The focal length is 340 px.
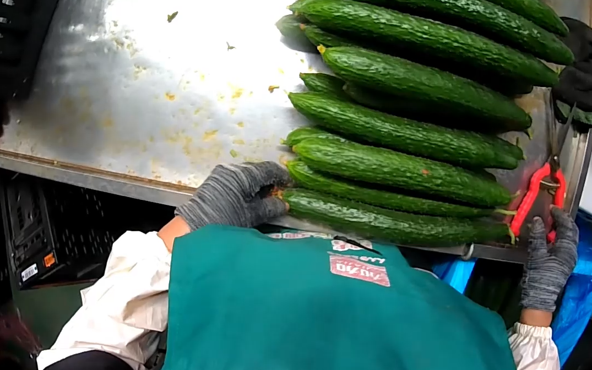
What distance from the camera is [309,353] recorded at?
0.170 m

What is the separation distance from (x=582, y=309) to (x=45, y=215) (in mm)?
1210

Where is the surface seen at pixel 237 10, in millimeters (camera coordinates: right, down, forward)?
(-70, -212, 368)

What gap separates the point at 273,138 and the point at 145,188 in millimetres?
170

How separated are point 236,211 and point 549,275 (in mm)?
373

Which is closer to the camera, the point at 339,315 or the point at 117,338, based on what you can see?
the point at 339,315

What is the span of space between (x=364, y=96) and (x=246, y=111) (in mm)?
141

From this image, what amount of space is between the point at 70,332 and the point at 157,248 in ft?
0.427

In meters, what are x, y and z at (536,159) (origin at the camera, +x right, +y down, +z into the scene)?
(0.359, -0.042, 0.412)

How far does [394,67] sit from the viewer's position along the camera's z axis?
11.21 inches

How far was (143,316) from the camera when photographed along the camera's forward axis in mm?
275

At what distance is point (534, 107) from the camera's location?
0.392 meters

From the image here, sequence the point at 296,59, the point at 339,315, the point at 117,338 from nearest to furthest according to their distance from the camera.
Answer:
the point at 339,315 → the point at 117,338 → the point at 296,59

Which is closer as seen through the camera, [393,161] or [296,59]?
[393,161]

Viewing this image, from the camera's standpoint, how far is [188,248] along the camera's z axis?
0.776ft

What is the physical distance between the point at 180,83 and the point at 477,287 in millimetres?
669

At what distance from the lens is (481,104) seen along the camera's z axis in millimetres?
309

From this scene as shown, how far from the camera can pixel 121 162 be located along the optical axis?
1.326ft

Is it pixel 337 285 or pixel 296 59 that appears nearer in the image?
pixel 337 285

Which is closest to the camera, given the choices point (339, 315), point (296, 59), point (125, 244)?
point (339, 315)

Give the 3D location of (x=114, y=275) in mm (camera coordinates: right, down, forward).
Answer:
(-170, 83, 277)

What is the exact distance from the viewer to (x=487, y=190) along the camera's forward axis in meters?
0.351

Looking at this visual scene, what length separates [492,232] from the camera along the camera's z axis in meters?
0.383
